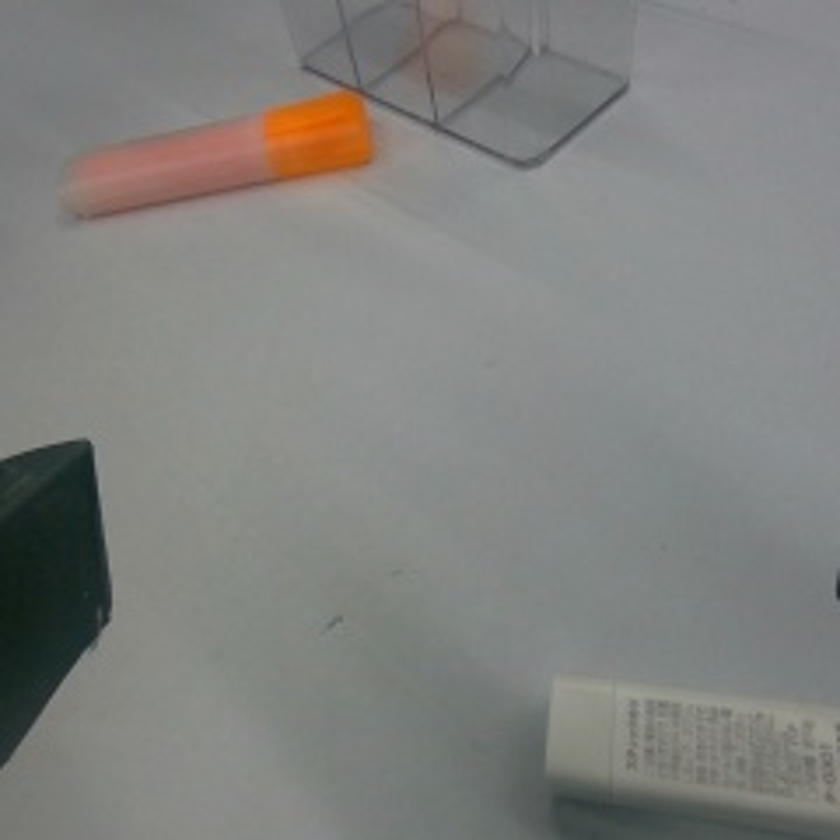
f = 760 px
(1) Work out how long the orange highlighter is. Answer in m.
Solution: 0.112 meters, roughly.
(2) From this photo, how wide is the orange highlighter? Answer in m.
Solution: 0.021 meters
(3) What's the range from the camera to the orange highlighter? Answer in m.
Solution: I'd say 0.263 meters.
